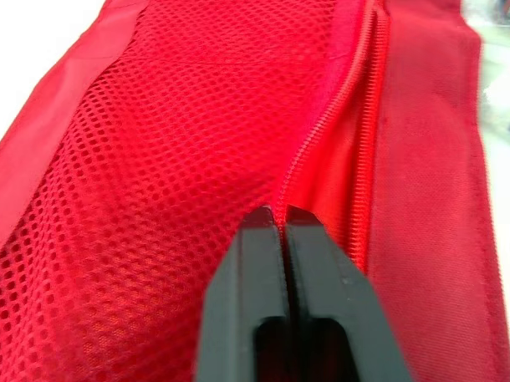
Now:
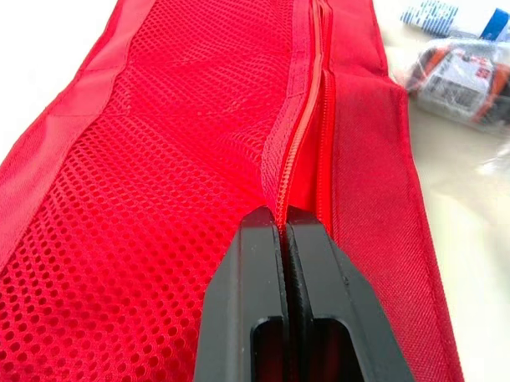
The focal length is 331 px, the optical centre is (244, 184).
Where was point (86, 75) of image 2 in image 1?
[109, 13]
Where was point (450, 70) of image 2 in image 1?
out of view
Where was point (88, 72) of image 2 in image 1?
[111, 10]
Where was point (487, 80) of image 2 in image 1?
out of view
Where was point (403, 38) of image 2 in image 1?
out of view
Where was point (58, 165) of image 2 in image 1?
[73, 108]
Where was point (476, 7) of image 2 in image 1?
out of view
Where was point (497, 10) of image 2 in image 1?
out of view
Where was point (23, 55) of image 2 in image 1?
out of view
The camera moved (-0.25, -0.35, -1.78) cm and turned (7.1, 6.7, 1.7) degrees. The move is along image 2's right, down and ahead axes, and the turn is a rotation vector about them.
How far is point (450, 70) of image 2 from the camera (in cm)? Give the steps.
Match in image 1: out of view, so can't triangulate
Depth ≈ 16.8 cm
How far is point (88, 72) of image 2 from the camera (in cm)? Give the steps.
Match in image 1: (111, 10)
Lens distortion: small
Corrected for the turn = (111, 10) rotated by (-7.1, -6.7, -1.7) degrees = (68, 56)
Disparity in x = 68 - 88 = -20 px
Pixels from centre = 68 - 244 = -176 px
Depth = (focal length * move right - pixels from centre * move ahead) / disparity = (331 * (-0.25) - (-176) * (-1.78)) / (-20) = (-82.75 - 313.28) / (-20) = -396.03 / (-20) = 19.8 cm
